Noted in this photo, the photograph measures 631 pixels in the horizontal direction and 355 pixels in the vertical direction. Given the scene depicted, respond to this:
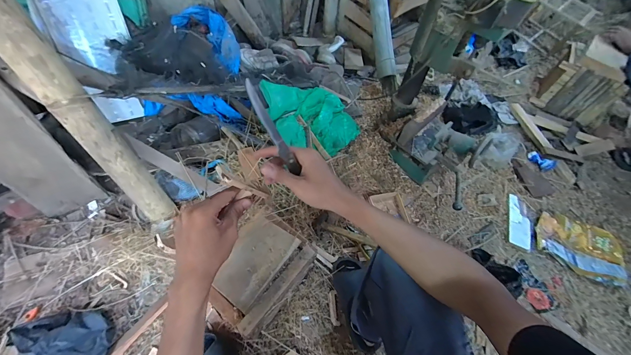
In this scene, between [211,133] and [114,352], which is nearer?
[114,352]

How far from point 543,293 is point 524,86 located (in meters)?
1.22

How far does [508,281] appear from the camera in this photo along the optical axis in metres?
0.82

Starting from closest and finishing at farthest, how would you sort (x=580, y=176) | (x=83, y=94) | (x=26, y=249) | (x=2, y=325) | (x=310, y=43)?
(x=83, y=94)
(x=2, y=325)
(x=26, y=249)
(x=580, y=176)
(x=310, y=43)

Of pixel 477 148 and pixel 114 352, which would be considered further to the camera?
pixel 477 148

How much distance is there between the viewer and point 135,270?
0.81 meters

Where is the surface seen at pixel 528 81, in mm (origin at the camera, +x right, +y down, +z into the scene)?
(1259, -567, 1617)

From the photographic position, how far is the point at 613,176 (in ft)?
4.08

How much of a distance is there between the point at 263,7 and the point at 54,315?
56.06 inches

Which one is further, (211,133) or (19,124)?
(211,133)

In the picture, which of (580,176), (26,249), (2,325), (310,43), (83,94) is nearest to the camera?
(83,94)

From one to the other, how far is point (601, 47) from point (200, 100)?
179.9 centimetres

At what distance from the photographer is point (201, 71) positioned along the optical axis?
932mm

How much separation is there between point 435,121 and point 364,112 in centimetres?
29.9

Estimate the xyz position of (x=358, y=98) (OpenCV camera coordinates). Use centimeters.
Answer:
(18.7, -34.2, 119.0)

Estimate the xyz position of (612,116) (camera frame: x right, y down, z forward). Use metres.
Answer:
(1.465, -0.300, 1.349)

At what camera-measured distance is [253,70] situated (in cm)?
122.2

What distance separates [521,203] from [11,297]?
168.6 centimetres

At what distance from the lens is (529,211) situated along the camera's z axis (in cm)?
104.5

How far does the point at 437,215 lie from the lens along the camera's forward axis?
3.290 ft

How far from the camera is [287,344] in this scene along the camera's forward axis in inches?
29.65

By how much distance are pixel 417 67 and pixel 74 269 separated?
1.21 meters

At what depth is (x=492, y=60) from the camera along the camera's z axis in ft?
5.41
